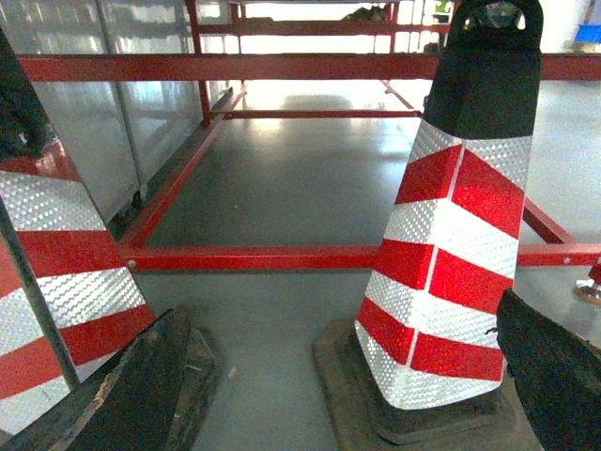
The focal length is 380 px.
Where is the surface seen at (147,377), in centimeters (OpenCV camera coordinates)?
(-3.2, 2.8, 7.4)

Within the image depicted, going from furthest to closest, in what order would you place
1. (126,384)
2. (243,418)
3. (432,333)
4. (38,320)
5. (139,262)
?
(139,262), (243,418), (432,333), (38,320), (126,384)

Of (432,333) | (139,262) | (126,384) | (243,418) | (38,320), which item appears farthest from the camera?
(139,262)

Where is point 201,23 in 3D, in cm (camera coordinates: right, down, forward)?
(-52.2, -102.4, 183.1)

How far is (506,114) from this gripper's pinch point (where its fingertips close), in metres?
0.41

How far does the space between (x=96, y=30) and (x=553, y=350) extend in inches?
48.87

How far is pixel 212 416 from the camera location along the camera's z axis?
0.67 metres

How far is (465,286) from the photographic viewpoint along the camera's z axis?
1.641ft

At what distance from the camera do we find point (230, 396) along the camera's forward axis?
70.3cm

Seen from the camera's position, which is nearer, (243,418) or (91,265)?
(91,265)

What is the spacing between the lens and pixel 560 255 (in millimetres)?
870

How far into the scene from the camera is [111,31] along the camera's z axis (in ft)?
3.48

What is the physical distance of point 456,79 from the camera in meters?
0.42

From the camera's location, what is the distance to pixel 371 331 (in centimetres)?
63.9

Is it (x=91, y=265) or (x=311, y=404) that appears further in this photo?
(x=311, y=404)

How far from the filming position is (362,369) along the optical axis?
27.55 inches

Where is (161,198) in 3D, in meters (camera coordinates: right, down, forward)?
(-0.430, -0.105, 1.101)

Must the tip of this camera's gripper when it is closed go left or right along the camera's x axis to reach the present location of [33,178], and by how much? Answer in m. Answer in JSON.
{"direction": "left", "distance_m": 0.278}

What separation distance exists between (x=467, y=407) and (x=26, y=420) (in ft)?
2.02

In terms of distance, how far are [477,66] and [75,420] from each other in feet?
1.48

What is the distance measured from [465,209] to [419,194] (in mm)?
64

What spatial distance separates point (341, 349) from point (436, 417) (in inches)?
8.63

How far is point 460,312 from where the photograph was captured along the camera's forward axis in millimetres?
517

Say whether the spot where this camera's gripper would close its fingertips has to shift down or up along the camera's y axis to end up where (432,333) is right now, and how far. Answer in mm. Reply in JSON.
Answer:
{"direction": "down", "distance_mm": 113}

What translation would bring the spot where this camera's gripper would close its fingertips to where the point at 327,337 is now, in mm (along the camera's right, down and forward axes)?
(29, 192, 690)

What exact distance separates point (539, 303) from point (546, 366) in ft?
3.32

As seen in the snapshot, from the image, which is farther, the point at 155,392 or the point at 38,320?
the point at 38,320
